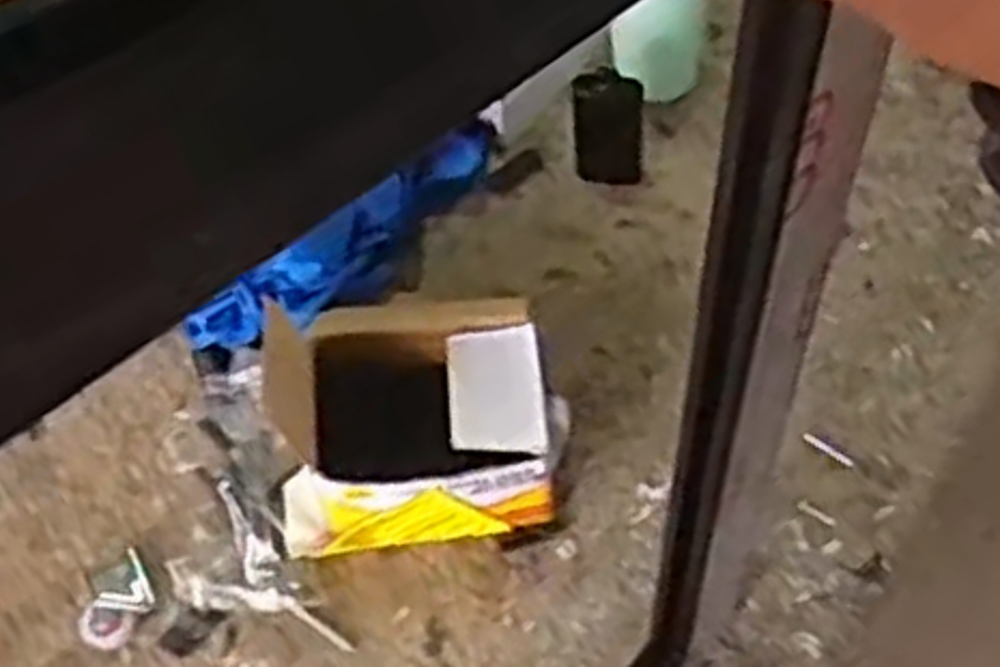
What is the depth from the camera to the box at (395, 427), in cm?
73.3
